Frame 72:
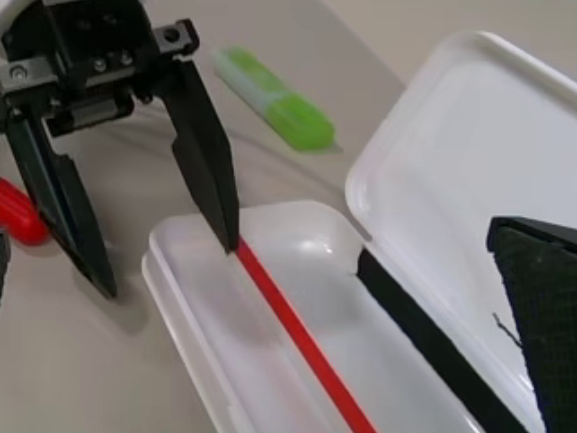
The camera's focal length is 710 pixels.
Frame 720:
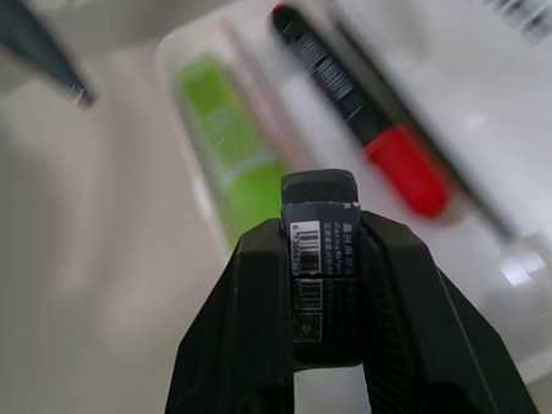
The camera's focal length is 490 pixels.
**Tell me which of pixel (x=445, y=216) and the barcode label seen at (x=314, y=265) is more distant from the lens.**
Pixel (x=445, y=216).

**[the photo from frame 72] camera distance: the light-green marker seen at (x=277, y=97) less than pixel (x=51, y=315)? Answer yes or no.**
No.

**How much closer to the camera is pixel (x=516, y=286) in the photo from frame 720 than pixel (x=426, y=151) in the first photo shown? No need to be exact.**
0.13 m.

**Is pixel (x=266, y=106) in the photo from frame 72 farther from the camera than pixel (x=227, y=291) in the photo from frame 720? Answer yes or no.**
Yes.

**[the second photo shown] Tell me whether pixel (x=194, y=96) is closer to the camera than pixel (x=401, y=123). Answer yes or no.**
No.

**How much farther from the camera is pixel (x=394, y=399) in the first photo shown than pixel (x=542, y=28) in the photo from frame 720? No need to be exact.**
0.12 m.

